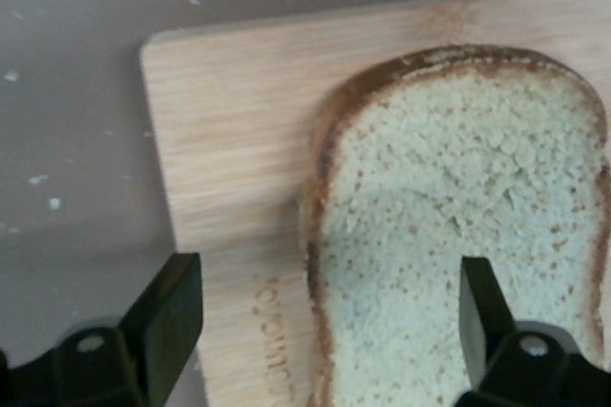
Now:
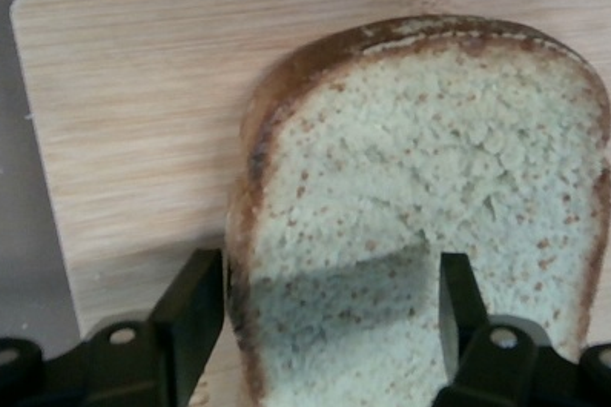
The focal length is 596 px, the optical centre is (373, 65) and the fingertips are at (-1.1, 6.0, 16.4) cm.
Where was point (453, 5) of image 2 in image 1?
[473, 36]
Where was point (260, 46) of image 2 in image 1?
[323, 75]
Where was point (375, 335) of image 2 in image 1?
[419, 304]
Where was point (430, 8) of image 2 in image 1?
[454, 40]
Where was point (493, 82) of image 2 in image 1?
[506, 97]
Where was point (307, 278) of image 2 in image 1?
[364, 255]
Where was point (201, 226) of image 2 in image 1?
[279, 217]
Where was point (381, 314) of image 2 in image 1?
[424, 286]
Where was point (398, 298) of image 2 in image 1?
[437, 273]
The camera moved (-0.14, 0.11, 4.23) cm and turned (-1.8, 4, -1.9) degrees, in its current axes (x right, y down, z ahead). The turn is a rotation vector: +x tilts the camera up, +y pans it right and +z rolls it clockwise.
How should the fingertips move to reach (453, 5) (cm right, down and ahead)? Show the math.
In image 1: (473, 36)
Lens distortion: small
With the camera's turn undone = (473, 36) rotated by (1.8, -4, 1.9) degrees = (432, 20)
Parallax in x = 432 - 453 = -21 px
Pixels from centre = 432 - 373 = 59 px
Depth = (focal length × move right - pixels from centre × move ahead) / parallax = (596 × (-0.14) - 59 × 4.23) / (-21) = (-83.44 - 249.57) / (-21) = -333.01 / (-21) = 15.9 cm
Right of the camera = (x - centre x) × depth / focal length = (453 - 373) × 15.9 / 596 = 2.1 cm
Down from the camera = (y - centre y) × depth / focal length = (5 - 65) × 15.9 / 596 = -1.6 cm
Offset = (right, down, depth) - fingertips = (2.1, -1.6, 15.9) - (-1.1, 6.0, 16.4) = (3.2, -7.6, -0.5) cm
Would the fingertips close on that exact spot? no
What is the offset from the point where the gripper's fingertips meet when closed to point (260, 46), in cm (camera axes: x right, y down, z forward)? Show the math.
In image 1: (323, 75)
Lens distortion: small
With the camera's turn undone = (323, 75) rotated by (1.8, -4, 1.9) degrees = (281, 54)
Parallax in x = 281 - 260 = 21 px
Pixels from centre = 281 - 373 = -92 px
Depth = (focal length × move right - pixels from centre × move ahead) / parallax = (596 × (-0.14) - (-92) × 4.23) / 21 = (-83.44 - (-389.16)) / 21 = 305.72 / 21 = 14.6 cm
Right of the camera = (x - centre x) × depth / focal length = (260 - 373) × 14.6 / 596 = -2.8 cm
Down from the camera = (y - centre y) × depth / focal length = (46 - 65) × 14.6 / 596 = -0.5 cm
Offset = (right, down, depth) - fingertips = (-2.8, -0.5, 14.6) - (-1.1, 6.0, 16.4) = (-1.7, -6.5, -1.8) cm
Would the fingertips close on that exact spot? no
